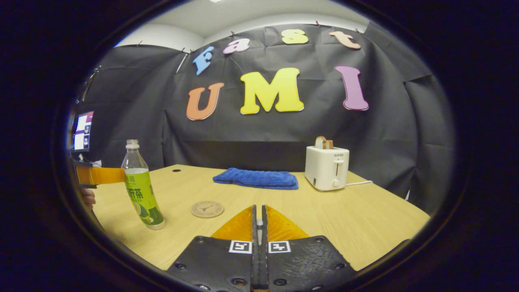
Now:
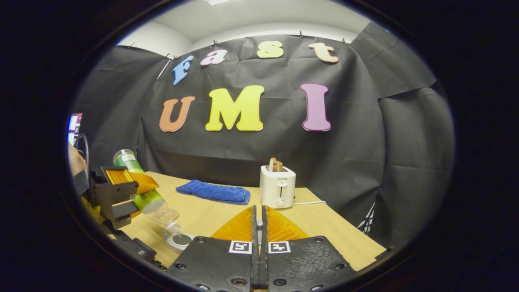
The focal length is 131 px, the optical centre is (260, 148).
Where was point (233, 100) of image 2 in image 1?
[268, 82]
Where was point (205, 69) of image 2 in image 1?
[230, 56]
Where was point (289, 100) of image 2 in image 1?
[326, 81]
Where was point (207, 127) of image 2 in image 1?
[243, 111]
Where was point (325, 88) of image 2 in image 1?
[357, 70]
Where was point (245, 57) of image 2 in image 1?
[271, 44]
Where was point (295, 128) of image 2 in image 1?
[336, 107]
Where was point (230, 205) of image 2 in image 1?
[280, 191]
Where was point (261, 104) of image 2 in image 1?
[298, 85]
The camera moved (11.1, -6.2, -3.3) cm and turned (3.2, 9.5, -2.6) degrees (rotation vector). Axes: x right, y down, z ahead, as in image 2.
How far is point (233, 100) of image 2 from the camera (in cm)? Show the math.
In image 1: (268, 82)
Lens distortion: too large to triangulate
Estimated depth ≈ 71.0 cm
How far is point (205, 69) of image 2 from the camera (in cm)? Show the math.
In image 1: (230, 56)
Lens distortion: too large to triangulate
Estimated depth ≈ 77.1 cm
